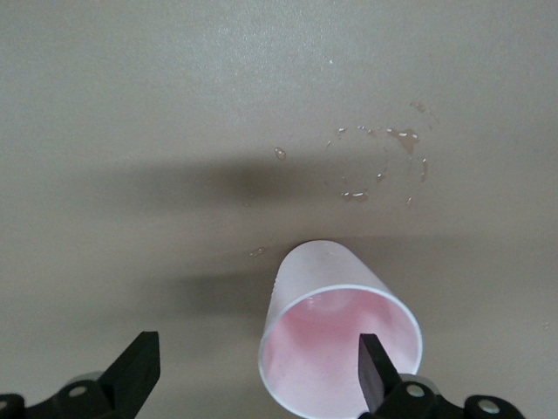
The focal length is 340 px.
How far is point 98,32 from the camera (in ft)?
0.611

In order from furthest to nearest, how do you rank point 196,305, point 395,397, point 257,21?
1. point 196,305
2. point 257,21
3. point 395,397

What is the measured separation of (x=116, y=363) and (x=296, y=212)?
13.4 centimetres

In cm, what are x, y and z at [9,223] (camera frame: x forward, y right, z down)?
(21.7, -17.7, 0.7)

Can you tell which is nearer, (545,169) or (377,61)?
(377,61)

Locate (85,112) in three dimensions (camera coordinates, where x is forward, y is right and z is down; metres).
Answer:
(0.199, -0.117, -0.060)

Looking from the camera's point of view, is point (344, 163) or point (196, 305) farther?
point (196, 305)

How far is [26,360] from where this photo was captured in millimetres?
249

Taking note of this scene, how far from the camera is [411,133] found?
0.210 m

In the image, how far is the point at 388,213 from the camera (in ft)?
0.738

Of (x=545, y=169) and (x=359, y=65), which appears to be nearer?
(x=359, y=65)

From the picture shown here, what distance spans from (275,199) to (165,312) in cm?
11.4

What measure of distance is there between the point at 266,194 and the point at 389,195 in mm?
80

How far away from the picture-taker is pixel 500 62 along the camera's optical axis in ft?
0.652

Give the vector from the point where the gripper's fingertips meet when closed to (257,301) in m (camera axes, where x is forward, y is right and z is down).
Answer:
(0.078, -0.007, 0.001)

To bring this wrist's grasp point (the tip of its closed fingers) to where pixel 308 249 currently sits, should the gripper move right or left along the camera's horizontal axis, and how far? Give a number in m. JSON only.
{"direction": "right", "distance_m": 0.027}

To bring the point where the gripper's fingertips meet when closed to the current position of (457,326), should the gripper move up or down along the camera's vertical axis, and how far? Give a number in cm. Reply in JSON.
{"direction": "down", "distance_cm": 2.3}

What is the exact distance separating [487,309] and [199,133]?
0.242 metres

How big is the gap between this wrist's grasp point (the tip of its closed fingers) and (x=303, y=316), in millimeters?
75

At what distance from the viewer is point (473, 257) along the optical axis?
0.778 ft

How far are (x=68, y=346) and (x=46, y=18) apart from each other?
21.6cm

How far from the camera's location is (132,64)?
192 mm

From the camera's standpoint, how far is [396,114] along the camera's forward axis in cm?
20.6

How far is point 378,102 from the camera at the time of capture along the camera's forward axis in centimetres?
20.3

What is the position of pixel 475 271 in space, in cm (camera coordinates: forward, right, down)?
(24.1, 13.9, 4.1)

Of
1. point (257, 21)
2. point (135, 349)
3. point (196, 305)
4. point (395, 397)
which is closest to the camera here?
point (395, 397)
